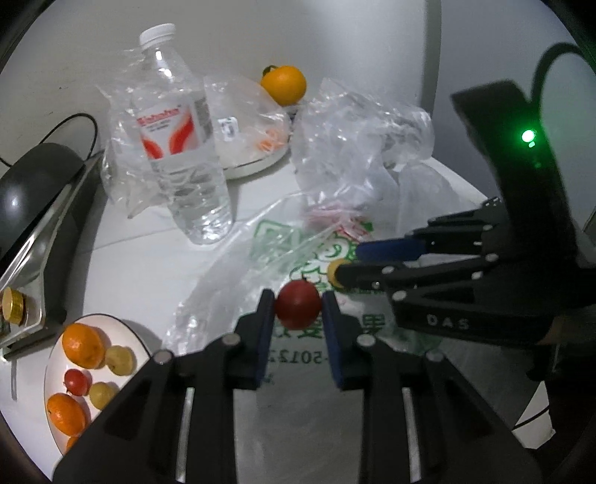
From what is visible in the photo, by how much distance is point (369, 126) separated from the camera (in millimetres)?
186

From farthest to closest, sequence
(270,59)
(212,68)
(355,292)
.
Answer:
1. (270,59)
2. (212,68)
3. (355,292)

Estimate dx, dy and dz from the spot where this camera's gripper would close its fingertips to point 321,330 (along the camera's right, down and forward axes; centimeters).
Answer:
(2.0, 3.7, 4.0)

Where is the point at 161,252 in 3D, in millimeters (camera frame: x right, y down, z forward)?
(-158, 15, 235)

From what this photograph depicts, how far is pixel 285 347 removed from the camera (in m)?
0.162

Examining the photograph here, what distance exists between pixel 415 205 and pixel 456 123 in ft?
1.280

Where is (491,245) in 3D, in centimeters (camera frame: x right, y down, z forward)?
(11.1, 0.3, 9.5)

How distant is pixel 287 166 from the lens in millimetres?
346

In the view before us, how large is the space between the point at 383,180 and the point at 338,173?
0.045 meters

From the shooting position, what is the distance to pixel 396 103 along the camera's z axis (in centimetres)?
18.3

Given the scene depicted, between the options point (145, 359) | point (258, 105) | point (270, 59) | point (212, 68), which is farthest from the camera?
point (270, 59)

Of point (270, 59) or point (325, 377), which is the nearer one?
point (325, 377)

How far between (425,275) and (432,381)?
64 mm

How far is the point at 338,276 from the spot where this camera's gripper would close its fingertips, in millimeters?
47

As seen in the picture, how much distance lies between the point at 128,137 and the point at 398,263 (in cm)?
31.7

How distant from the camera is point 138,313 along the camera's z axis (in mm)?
181

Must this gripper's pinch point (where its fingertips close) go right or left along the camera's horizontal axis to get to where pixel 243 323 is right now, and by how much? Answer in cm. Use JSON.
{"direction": "left", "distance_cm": 2.2}

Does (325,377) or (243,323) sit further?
(325,377)

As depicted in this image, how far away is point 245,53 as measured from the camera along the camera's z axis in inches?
14.74

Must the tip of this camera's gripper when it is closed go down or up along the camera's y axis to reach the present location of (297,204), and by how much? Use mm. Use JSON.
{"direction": "up", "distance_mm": 67}

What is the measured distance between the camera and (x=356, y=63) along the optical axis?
18.81 inches

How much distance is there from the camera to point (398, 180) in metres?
0.214

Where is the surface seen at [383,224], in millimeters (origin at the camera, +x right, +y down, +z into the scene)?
(85, -15, 210)

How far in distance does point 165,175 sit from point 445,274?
22.0cm

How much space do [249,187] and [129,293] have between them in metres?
0.212

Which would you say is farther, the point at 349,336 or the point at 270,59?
the point at 270,59

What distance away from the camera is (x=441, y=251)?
0.476 ft
